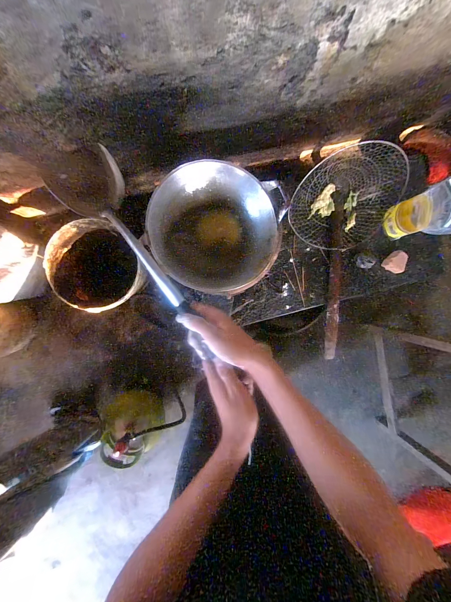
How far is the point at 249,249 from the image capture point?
670mm

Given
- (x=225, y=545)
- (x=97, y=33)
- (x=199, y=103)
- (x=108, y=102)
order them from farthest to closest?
(x=199, y=103), (x=108, y=102), (x=97, y=33), (x=225, y=545)

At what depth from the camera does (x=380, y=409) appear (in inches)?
58.48

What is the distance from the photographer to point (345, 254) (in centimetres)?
84.2

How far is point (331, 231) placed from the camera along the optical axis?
0.84 metres

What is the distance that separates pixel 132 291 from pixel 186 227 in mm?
433

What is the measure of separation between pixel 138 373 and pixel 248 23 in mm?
1318

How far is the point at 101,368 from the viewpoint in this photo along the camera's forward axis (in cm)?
126.9

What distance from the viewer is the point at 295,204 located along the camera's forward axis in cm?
78.7

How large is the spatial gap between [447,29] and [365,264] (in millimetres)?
752

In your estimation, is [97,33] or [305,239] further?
[305,239]

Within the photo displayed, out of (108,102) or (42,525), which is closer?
(108,102)

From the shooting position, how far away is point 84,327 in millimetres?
1271

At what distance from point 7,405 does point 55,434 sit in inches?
18.81

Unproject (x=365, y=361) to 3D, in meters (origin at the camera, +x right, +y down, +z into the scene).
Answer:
(0.787, 0.339, 1.466)

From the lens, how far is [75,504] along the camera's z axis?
144.3 centimetres

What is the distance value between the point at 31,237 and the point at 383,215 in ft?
4.78

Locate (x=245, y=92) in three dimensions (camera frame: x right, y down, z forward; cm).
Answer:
(5.8, -61.2, 76.4)

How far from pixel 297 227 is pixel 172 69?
514 millimetres

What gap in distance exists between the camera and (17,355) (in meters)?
1.31

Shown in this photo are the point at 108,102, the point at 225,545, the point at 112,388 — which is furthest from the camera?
the point at 112,388

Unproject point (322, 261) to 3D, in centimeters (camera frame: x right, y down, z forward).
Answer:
(31.5, -12.8, 84.1)

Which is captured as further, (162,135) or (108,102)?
(162,135)
